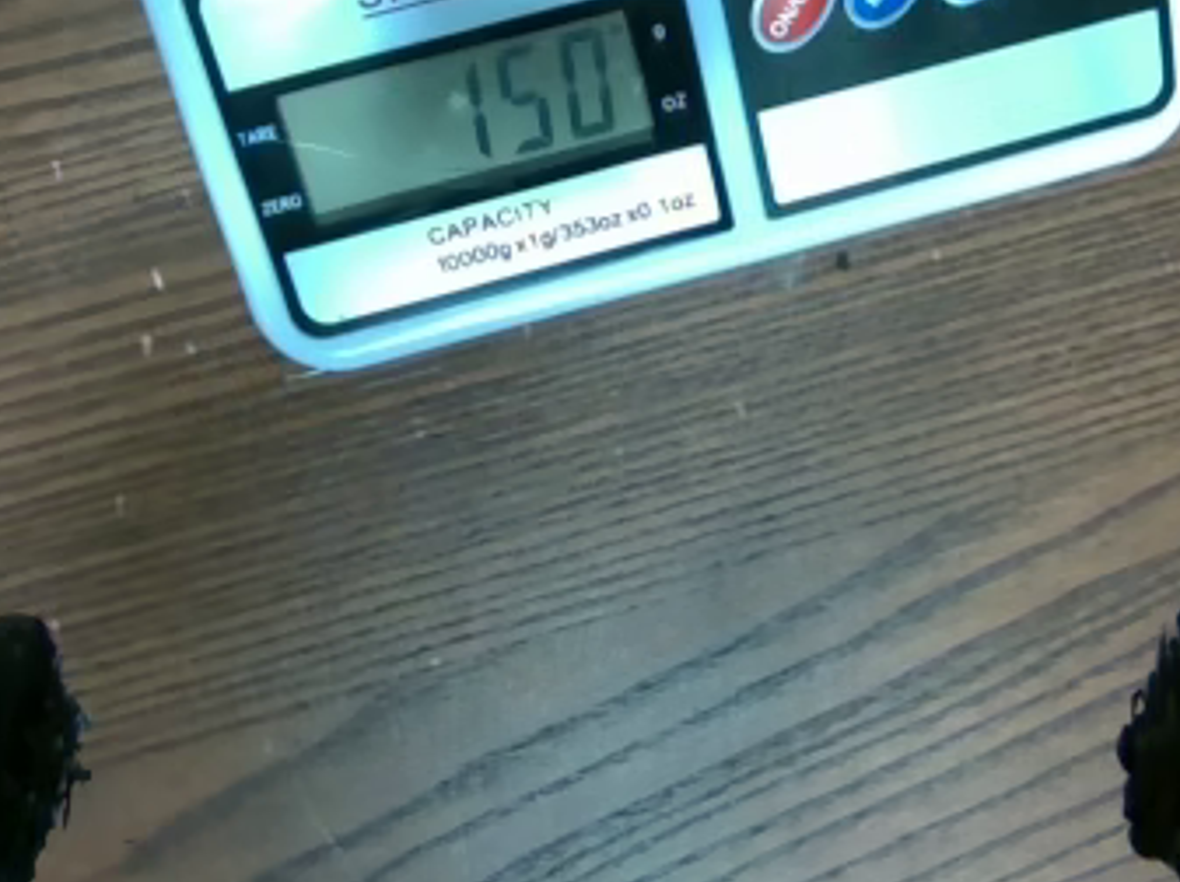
- would the display be more than 4 cm across
(yes/no)
- no
- Depth of the display from the viewer? Reply in plain English.
- About 16.6 cm from the camera.
- The display, length end to end? Reply in plain English.
- 5.1 cm, roughly.
